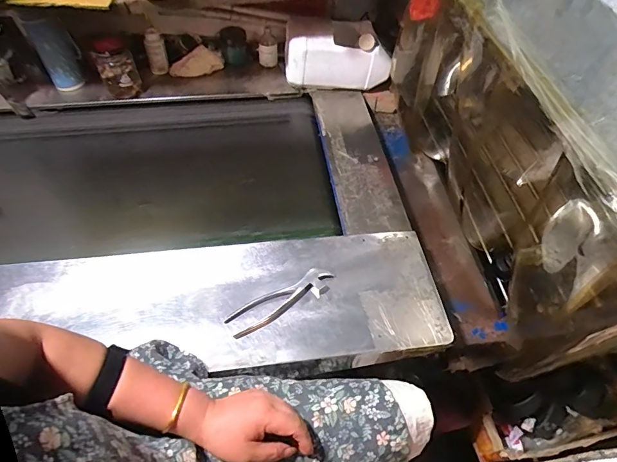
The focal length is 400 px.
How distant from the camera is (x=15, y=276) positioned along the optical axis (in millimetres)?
653

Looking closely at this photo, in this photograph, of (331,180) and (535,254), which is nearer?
(535,254)

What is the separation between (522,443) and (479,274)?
51.1 cm

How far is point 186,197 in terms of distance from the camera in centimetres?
83.3

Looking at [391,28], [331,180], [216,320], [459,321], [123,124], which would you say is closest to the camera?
[216,320]

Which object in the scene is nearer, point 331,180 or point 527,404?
point 331,180

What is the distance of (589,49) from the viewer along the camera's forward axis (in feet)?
1.547

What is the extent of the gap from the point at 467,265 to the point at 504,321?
0.422ft

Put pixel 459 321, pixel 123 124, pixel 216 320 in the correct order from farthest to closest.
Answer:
pixel 123 124 → pixel 459 321 → pixel 216 320

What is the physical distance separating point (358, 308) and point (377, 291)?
0.047 meters

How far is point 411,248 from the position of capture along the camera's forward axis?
72.5 centimetres

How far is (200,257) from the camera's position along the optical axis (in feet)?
2.280

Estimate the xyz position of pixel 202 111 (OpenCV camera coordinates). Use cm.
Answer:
(-26.7, -30.1, 99.4)

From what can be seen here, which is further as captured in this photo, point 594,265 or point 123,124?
point 123,124

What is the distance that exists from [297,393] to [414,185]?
570 millimetres

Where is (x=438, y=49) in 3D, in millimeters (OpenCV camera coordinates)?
(272, -381, 830)

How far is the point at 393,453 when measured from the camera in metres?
0.508

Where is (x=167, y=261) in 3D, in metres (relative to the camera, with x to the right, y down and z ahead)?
(-0.245, 0.053, 0.687)

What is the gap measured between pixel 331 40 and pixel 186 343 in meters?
0.766

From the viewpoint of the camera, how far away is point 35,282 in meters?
0.652

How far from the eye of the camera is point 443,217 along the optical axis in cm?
87.8

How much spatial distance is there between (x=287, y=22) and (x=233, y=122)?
0.317 meters

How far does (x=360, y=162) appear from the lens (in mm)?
876
